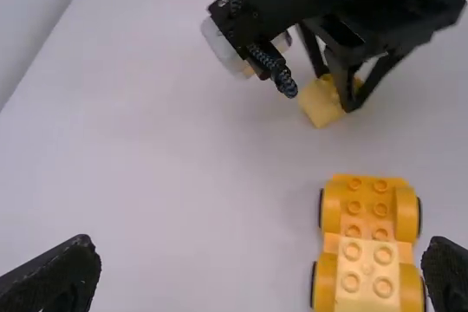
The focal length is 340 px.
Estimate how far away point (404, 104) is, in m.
0.272
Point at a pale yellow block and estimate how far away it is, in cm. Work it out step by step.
Pixel: (367, 274)
Edge pixels: (336, 285), (400, 291)
Span in the image = √((400 - 336)² + (291 - 285)²) = 64 px
Physical span ≈ 3.1 cm
Distance from the camera = focal length × physical span / span in the image = 340 × 3.1 / 64 = 16.5 cm
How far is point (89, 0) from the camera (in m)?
0.464
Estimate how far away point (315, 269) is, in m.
0.190
